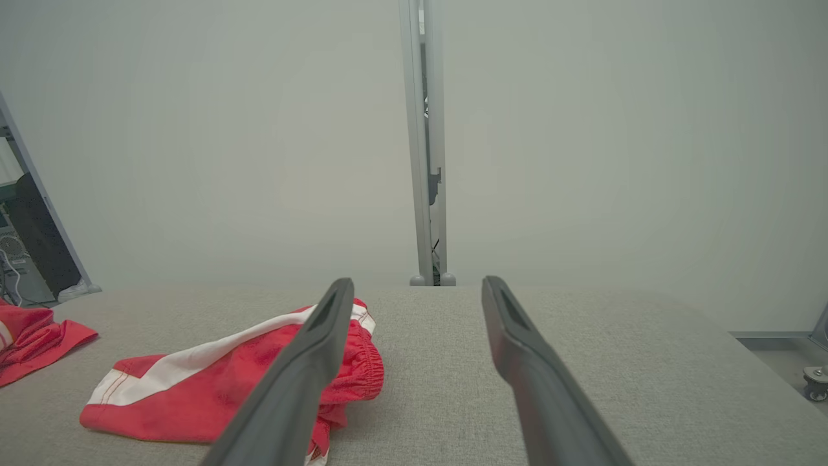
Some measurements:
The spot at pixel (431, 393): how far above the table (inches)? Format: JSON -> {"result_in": 0}
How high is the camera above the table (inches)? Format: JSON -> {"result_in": 9}
